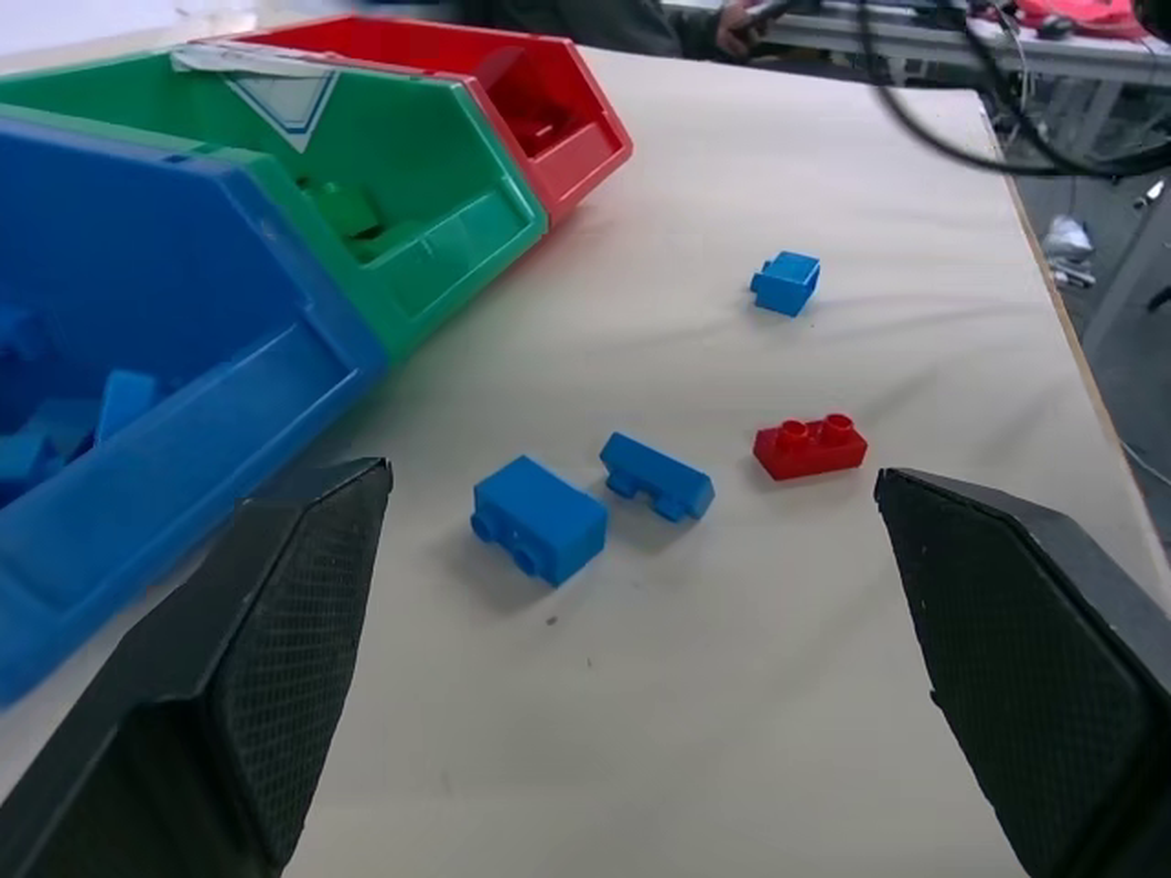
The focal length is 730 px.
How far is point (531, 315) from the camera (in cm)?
29.1
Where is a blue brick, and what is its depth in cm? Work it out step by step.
Location: (787, 282)
Endpoints: (756, 273), (814, 291)
Size in pixels = √((814 - 756)² + (291 - 273)²) = 61 px
Real size ≈ 2.5 cm
Depth = focal length × real size / size in pixels = 730 × 2.5 / 61 = 29.9 cm
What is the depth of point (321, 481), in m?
0.09
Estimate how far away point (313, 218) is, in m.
0.20
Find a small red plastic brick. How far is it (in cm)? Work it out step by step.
Location: (794, 449)
Endpoints: (756, 455), (861, 437)
Size in pixels = √((861 - 756)² + (455 - 437)²) = 107 px
Real size ≈ 3.3 cm
Depth = focal length × real size / size in pixels = 730 × 3.3 / 107 = 22.5 cm
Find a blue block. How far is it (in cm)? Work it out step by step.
Location: (546, 522)
Endpoints: (488, 479), (589, 558)
Size in pixels = √((589 - 488)² + (558 - 479)²) = 128 px
Real size ≈ 3.4 cm
Depth = focal length × real size / size in pixels = 730 × 3.4 / 128 = 19.4 cm
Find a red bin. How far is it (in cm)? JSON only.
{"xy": [535, 86], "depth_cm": 35.5}
